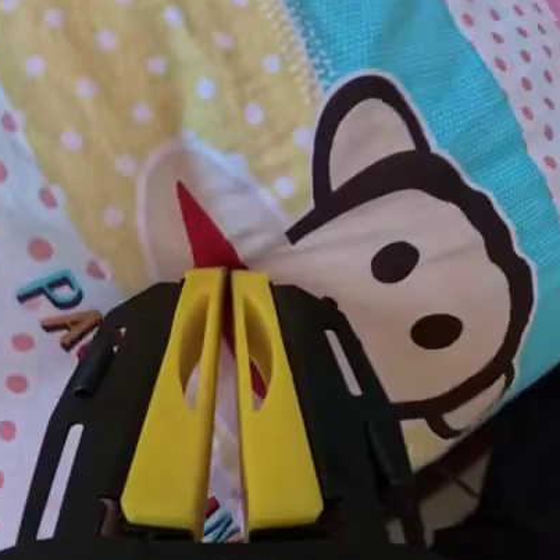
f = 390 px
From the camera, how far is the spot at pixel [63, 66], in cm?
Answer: 12.1 centimeters
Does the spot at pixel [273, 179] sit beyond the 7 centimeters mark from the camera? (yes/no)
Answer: yes
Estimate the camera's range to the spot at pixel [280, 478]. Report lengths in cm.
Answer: 6.7 centimeters
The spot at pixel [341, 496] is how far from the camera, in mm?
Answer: 65 millimeters
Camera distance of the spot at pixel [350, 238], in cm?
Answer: 17.3 centimeters
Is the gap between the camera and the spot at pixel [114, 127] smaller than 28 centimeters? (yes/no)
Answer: yes
